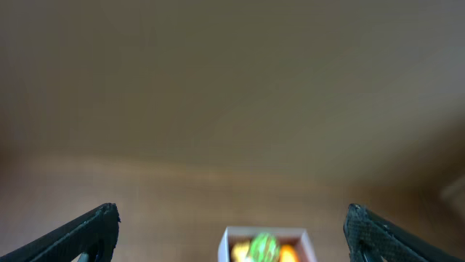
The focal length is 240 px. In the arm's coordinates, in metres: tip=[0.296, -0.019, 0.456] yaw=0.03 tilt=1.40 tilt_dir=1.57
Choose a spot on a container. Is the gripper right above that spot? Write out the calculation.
Container: at (227, 246)
Going straight down, the gripper lands: below the picture
Error right in the picture ≈ 0.074 m
Error up in the picture ≈ 0.196 m
Picture right, in the arm's axes = (cos(yaw), sin(yaw)) = (cos(0.03), sin(0.03)) = (1.000, 0.030)
Picture up, in the arm's axes = (-sin(yaw), cos(yaw)) = (-0.030, 1.000)
Move = error right × picture right + error up × picture up = 0.074 × (1.000, 0.030) + 0.196 × (-0.030, 1.000) = (0.068, 0.198) m
Target = tip + move = (0.296, -0.019) + (0.068, 0.198) = (0.364, 0.179) m
Length of the move = √(0.068² + 0.198²) = 0.209 m
Lined up (within 0.02 m)? 0.209 ≥ 0.02, so no
